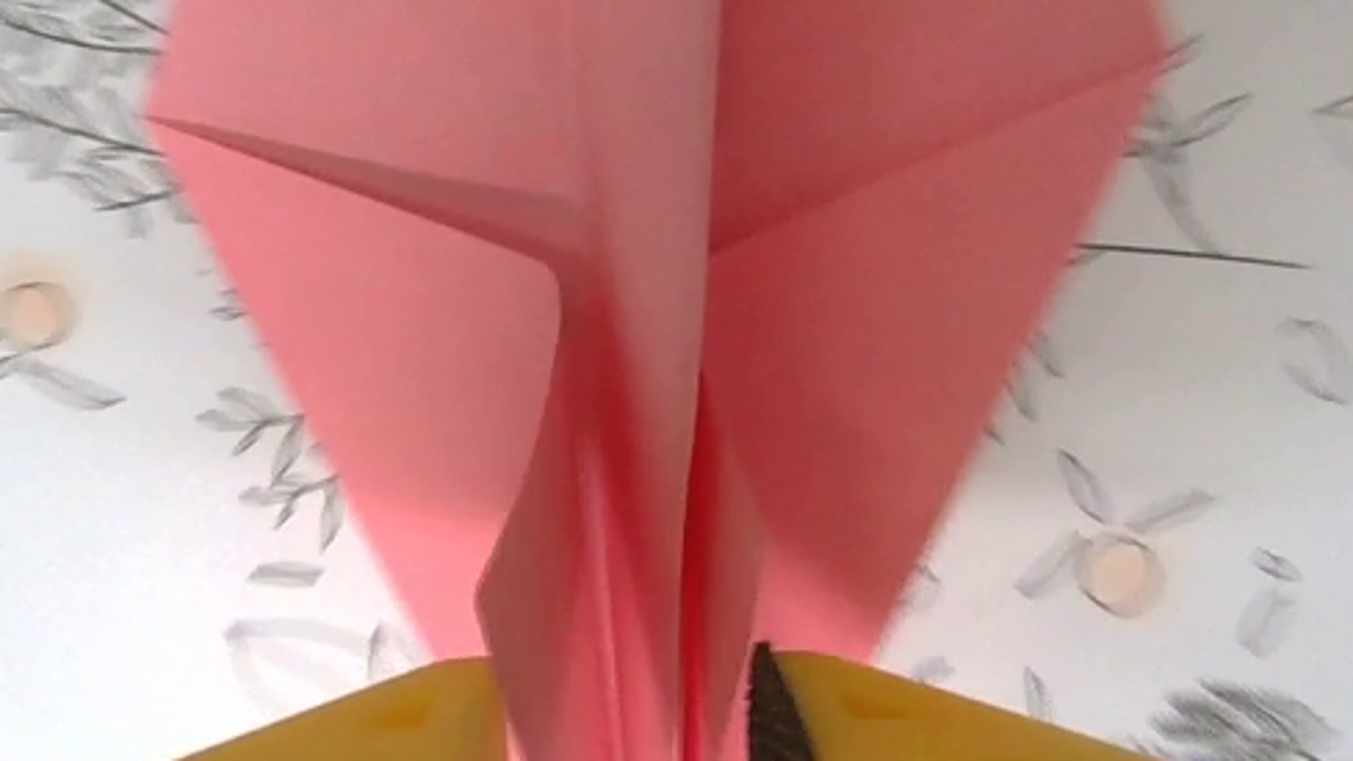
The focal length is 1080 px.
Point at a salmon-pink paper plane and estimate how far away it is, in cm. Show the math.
Location: (643, 125)
Endpoints: (242, 290), (1052, 290)
Apparent span = 1052 - 242 = 810 px
Physical span ≈ 9.4 cm
Depth = focal length × physical span / apparent span = 1080 × 9.4 / 810 = 12.5 cm
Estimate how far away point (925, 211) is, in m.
0.120
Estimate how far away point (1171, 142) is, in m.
0.124
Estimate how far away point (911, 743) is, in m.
0.072
